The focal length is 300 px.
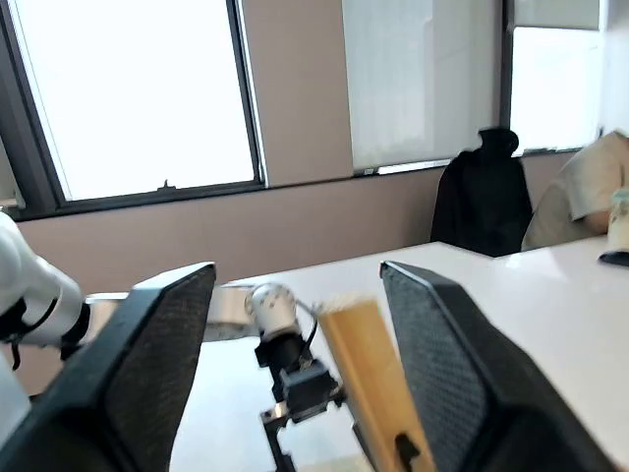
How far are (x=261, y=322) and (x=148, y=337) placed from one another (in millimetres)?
283

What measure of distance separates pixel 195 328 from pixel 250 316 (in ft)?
0.911

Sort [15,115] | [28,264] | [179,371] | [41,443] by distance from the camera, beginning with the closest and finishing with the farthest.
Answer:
[41,443]
[179,371]
[28,264]
[15,115]

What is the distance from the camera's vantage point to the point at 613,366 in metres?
0.394

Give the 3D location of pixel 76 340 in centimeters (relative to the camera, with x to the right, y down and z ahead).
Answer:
(-23.6, 9.0, 30.7)

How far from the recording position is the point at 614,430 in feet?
1.005

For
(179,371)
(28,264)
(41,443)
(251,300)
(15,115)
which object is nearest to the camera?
(41,443)

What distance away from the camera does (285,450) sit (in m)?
0.336

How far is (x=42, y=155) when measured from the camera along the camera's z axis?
121.9 cm

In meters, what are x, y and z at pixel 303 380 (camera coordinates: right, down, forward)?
(-0.003, 0.115, 0.270)

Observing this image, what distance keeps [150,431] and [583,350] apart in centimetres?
57.6

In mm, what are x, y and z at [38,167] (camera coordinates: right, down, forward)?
(-1082, -344, 1199)

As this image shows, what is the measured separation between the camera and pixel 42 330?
275 mm

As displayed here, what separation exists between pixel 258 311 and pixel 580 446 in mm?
319

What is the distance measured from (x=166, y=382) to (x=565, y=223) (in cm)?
131.5

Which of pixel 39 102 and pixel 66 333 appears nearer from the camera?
pixel 66 333

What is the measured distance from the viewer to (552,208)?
1051 mm

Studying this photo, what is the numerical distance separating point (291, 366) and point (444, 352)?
258 millimetres

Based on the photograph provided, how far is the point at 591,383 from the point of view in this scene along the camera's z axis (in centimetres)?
37.2

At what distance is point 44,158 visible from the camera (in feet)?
4.019

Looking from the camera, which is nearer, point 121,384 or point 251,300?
point 121,384

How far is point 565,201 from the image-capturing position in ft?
3.305

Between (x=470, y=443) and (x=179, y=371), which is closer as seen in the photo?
(x=470, y=443)
